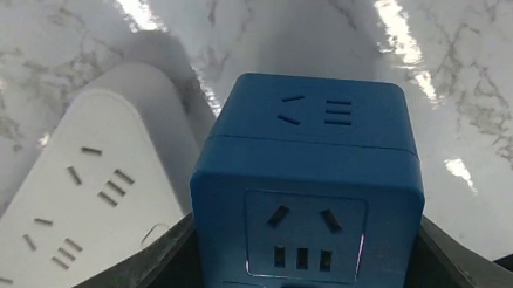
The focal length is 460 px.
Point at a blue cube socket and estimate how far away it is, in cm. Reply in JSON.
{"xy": [307, 190], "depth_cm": 11.2}
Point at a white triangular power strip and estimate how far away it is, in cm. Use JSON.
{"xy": [104, 190], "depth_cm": 16.6}
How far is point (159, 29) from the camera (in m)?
0.170
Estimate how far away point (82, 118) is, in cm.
15.4
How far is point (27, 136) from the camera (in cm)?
19.1
